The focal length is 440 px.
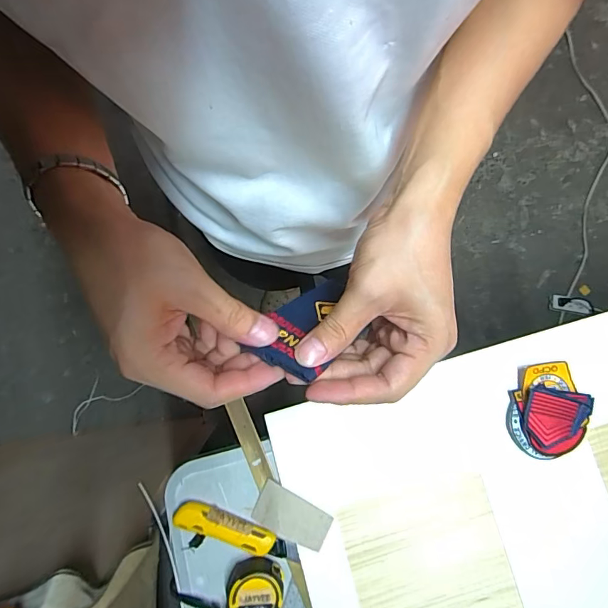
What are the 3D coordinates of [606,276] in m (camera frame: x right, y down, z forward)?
(0.932, -0.086, 1.290)

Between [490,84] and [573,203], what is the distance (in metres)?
1.310

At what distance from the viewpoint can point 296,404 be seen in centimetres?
62.0

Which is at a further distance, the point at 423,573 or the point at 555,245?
the point at 555,245

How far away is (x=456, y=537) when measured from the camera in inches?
23.04

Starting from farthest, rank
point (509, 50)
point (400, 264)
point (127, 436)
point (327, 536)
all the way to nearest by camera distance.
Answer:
point (127, 436) > point (327, 536) > point (509, 50) > point (400, 264)

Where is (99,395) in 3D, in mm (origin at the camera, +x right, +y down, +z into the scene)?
(-592, 262, 1358)

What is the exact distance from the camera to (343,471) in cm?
62.1

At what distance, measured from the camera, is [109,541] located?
0.793 meters

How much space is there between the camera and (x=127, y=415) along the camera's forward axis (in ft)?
4.439

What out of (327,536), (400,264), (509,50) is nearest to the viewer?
(400,264)

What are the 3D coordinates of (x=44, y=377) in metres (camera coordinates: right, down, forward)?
(-0.754, 0.211, 1.371)

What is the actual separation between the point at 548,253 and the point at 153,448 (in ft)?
4.178

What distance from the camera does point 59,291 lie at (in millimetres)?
1401

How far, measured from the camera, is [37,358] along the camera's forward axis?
1.383 metres

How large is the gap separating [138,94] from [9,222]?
1.462 m

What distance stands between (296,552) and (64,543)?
1.547ft

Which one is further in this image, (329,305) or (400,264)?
(329,305)

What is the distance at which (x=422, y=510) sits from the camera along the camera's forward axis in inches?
23.82

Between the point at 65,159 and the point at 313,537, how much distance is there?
1.688 ft

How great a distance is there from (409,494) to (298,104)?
54.0 cm

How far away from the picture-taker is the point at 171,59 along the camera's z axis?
0.245 m

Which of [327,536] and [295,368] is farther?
[327,536]
